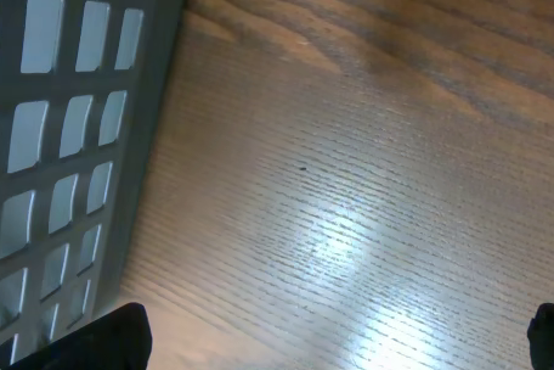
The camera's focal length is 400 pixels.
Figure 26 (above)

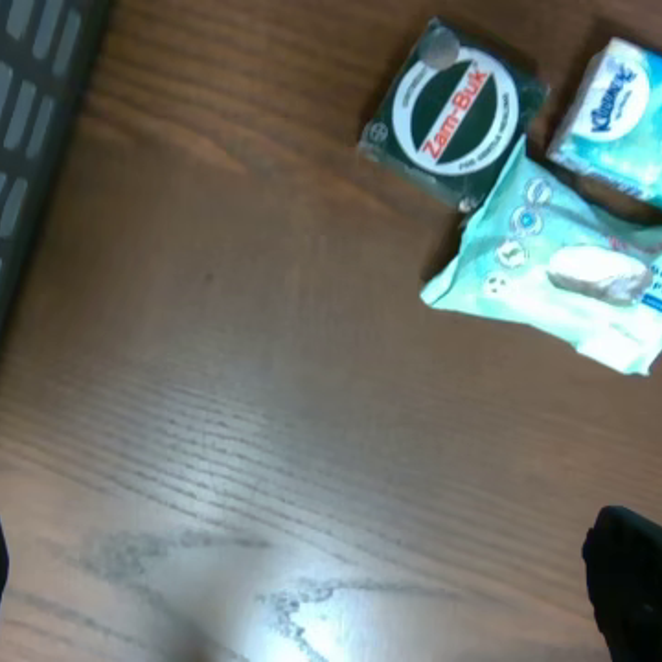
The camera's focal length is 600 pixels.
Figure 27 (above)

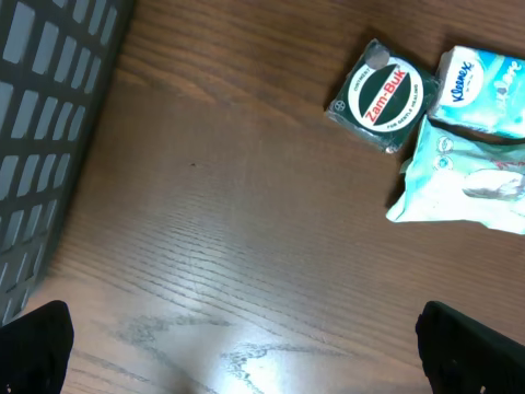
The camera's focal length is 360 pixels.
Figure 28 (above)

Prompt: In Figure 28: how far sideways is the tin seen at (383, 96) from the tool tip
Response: That's 4.2 in right.

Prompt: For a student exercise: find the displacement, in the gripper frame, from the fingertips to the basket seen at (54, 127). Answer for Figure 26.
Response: 4.1 in left, 1.1 in up and 2.7 in forward, relative to the hand.

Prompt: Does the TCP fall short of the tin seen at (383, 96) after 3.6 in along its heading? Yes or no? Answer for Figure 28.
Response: yes

